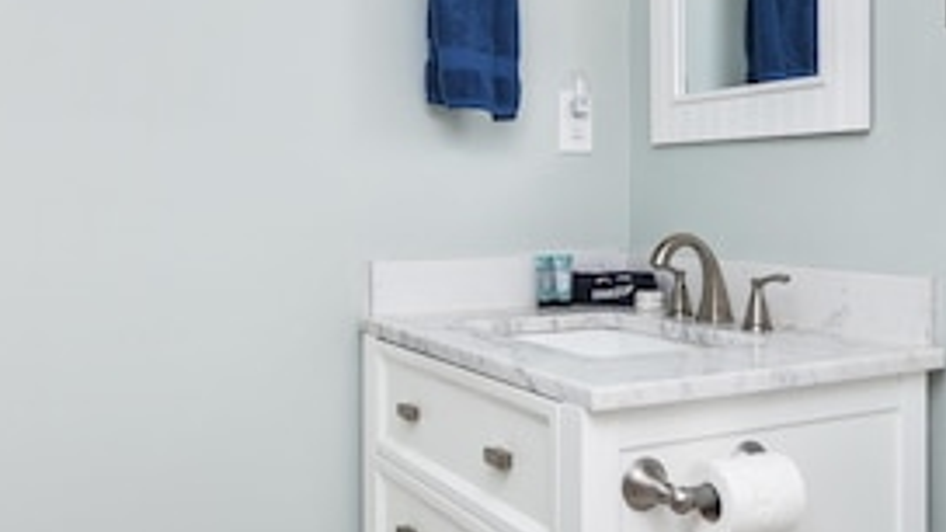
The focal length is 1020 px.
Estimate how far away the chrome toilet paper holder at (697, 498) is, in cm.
116.7
